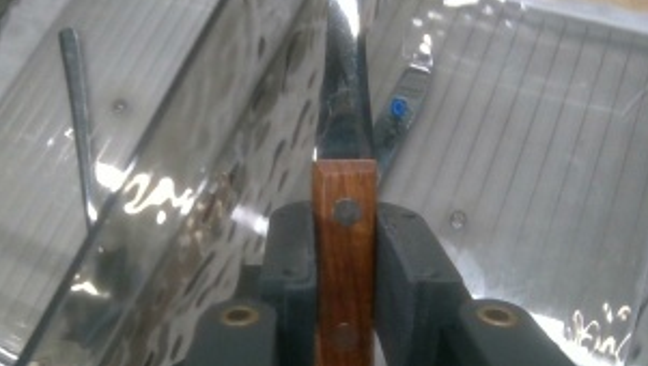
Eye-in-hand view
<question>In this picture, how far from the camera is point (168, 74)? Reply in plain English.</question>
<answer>The distance between the lens and point (168, 74) is 25.2 centimetres.</answer>
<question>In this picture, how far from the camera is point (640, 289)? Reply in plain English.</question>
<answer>The distance between the lens and point (640, 289) is 19.0 centimetres.</answer>
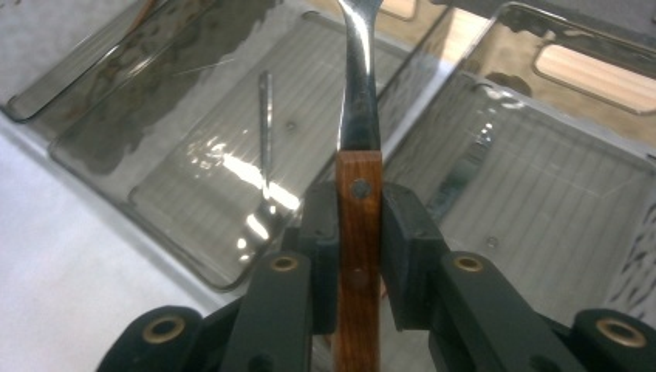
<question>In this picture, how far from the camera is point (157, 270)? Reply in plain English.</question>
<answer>The distance between the lens and point (157, 270) is 24.4 centimetres.</answer>
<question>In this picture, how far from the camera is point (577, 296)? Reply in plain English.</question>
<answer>The distance between the lens and point (577, 296) is 21.6 centimetres.</answer>
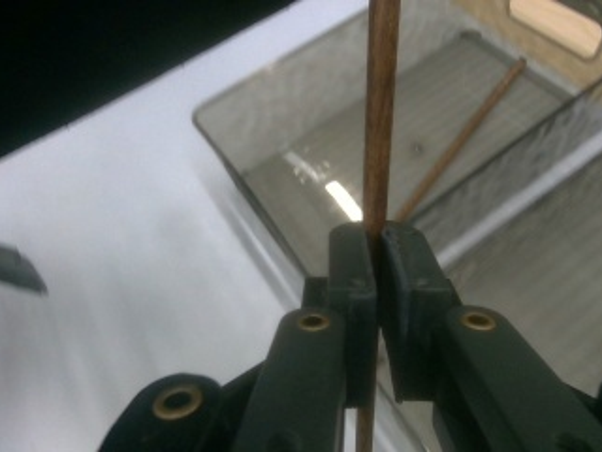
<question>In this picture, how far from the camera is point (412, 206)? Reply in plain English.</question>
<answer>The distance between the lens and point (412, 206) is 28.6 centimetres.</answer>
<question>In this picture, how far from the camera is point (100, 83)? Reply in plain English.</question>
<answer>The distance between the lens and point (100, 83) is 110.3 centimetres.</answer>
